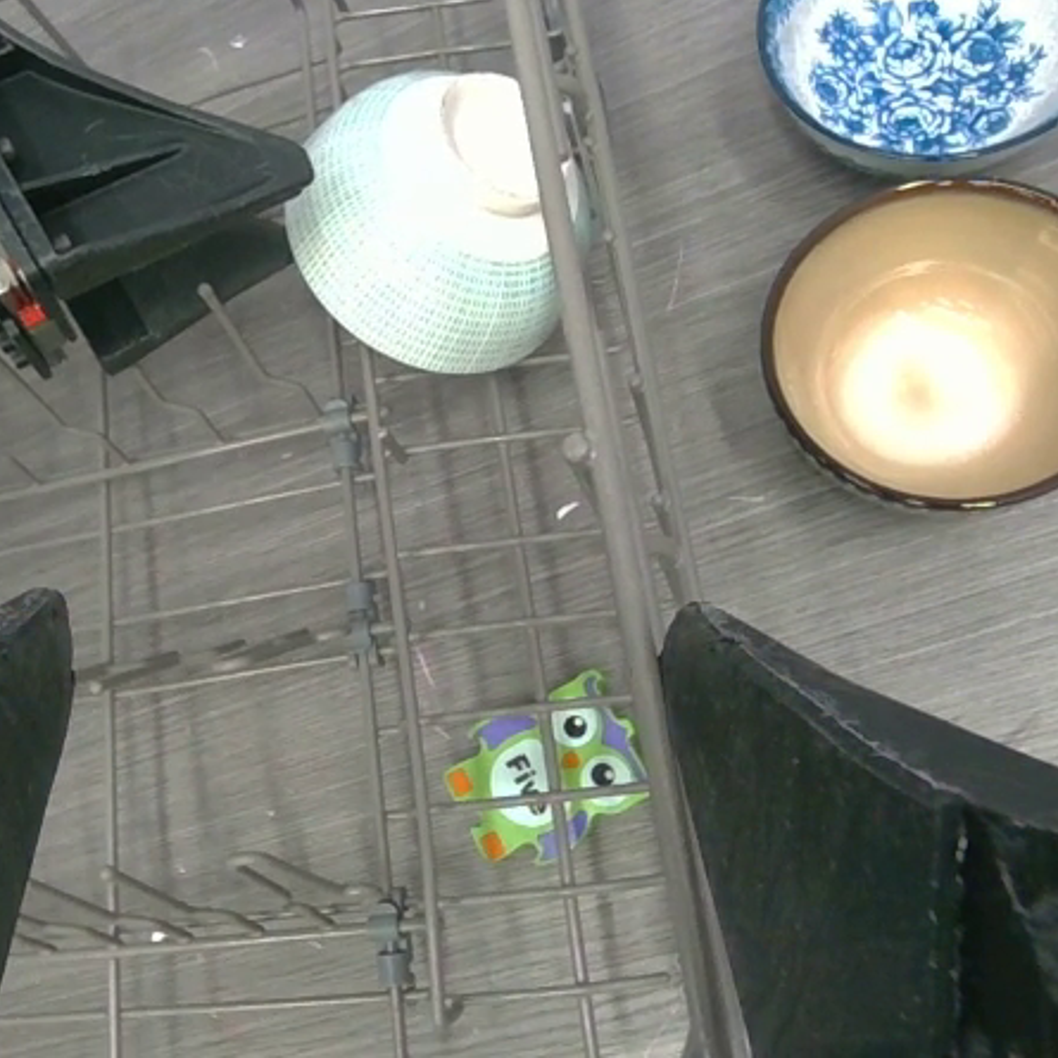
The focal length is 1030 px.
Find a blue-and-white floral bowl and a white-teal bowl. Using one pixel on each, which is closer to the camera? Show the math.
Blue-and-white floral bowl: at (947, 22), depth ≈ 39.0 cm
White-teal bowl: at (414, 224), depth ≈ 32.6 cm
Comparison: 32.6 < 39.0
Closer to the camera: white-teal bowl
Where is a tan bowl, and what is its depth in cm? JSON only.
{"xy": [961, 326], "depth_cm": 35.8}
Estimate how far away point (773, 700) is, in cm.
10.7
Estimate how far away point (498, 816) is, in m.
0.36
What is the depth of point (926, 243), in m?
0.34
